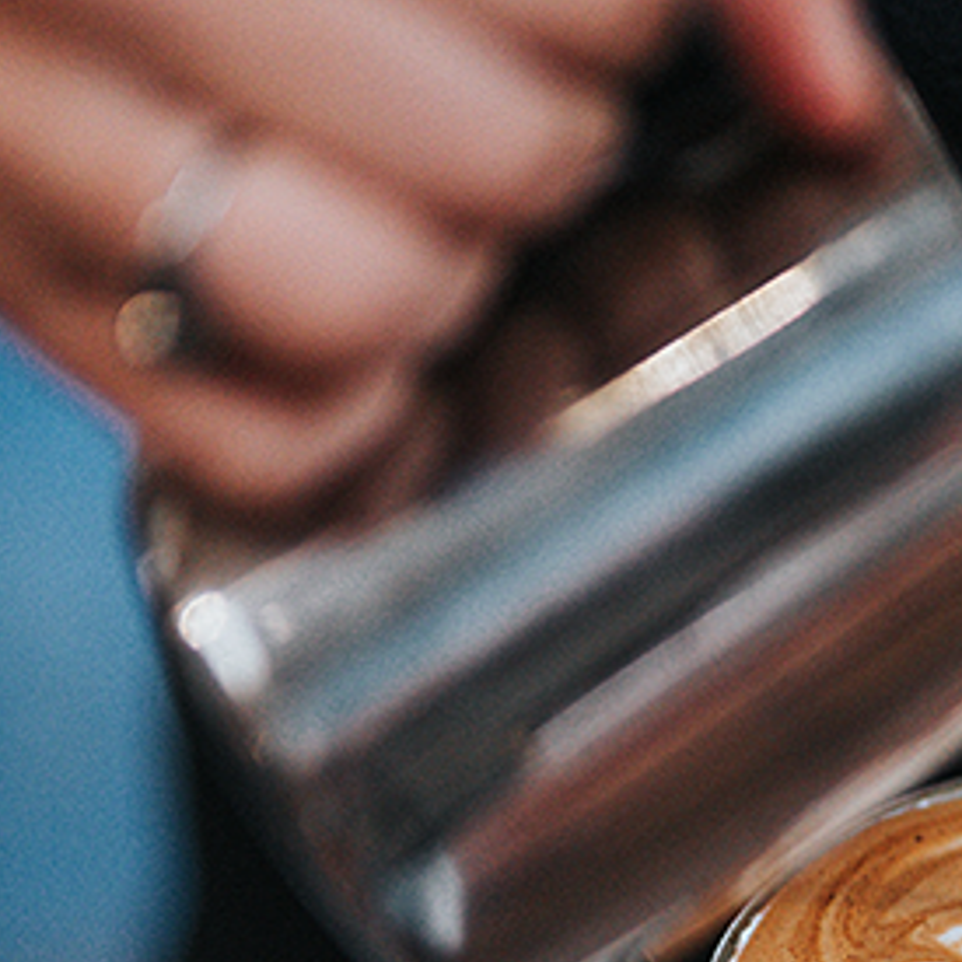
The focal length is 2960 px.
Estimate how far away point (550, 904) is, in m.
0.324
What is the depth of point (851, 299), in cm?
30.9
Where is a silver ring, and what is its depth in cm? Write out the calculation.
Position in the image: (169, 264)
Endpoints: (145, 369), (211, 138)
Apparent span = √((211 − 145)² + (369 − 138)²) = 240 px
True span ≈ 2.3 cm
Depth = focal length × true span ÷ apparent span = 2960 × 2.3 ÷ 240 = 28.4 cm
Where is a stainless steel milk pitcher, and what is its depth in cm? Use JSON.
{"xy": [669, 575], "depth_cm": 30.8}
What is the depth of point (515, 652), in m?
0.306
